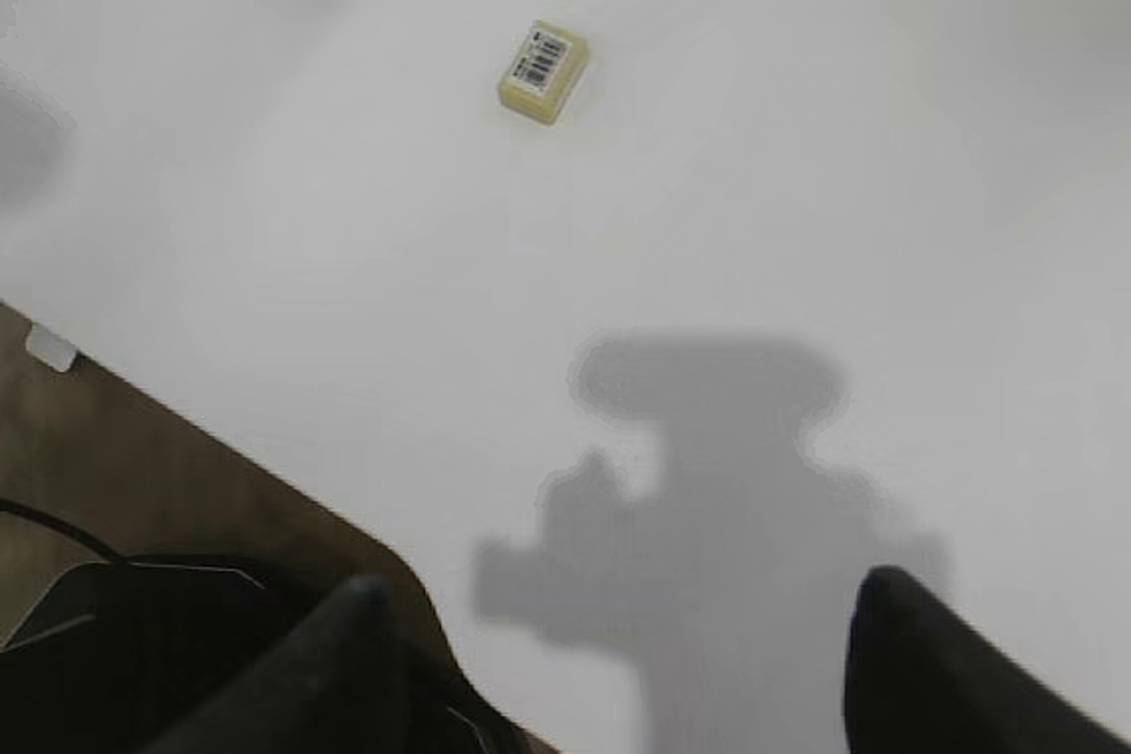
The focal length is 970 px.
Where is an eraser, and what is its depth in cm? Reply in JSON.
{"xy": [545, 70], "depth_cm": 35.1}
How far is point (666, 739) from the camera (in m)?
0.30
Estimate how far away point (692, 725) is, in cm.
29.9
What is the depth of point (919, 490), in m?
0.32
